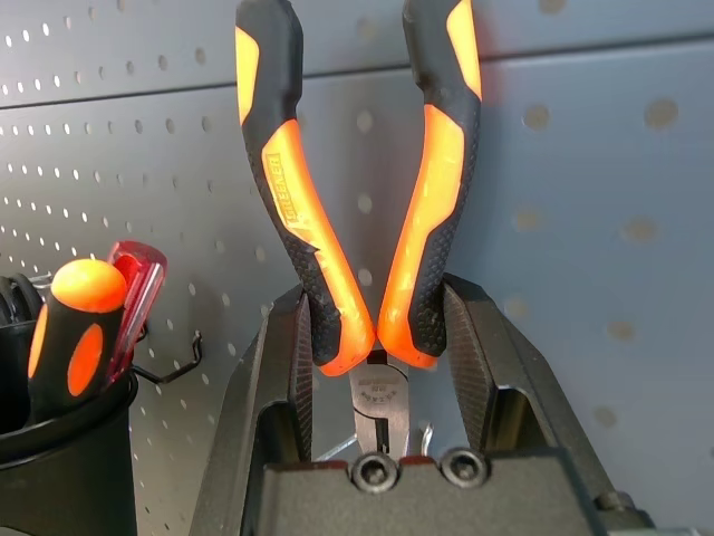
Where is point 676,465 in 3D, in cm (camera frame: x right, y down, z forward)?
(9.1, 5.5, 12.2)

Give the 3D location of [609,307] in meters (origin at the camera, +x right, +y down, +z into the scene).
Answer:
(0.071, 0.011, 0.120)

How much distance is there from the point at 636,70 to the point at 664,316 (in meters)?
0.062

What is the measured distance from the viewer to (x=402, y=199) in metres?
0.143

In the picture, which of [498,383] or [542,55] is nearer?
[498,383]

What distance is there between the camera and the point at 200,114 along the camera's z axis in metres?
0.193

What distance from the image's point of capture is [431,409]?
0.162 m

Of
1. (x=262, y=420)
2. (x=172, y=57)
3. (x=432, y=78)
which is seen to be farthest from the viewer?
(x=172, y=57)

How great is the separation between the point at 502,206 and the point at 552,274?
2.4cm

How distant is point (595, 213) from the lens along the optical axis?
0.379ft

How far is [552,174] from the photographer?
0.390ft

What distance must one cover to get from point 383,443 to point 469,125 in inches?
3.61

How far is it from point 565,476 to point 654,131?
8.6 centimetres

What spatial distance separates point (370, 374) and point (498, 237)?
0.183ft

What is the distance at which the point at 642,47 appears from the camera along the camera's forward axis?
10.1 centimetres

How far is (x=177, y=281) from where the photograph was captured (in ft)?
0.767

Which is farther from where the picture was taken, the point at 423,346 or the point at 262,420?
the point at 423,346

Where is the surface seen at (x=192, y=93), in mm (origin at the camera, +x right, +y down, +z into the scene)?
(-70, -77, 193)

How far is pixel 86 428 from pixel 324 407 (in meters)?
0.090

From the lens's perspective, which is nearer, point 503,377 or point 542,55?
point 503,377

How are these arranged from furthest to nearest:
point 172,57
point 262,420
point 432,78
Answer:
point 172,57, point 432,78, point 262,420

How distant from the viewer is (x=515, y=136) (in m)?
0.122

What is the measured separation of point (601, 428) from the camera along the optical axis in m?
0.131
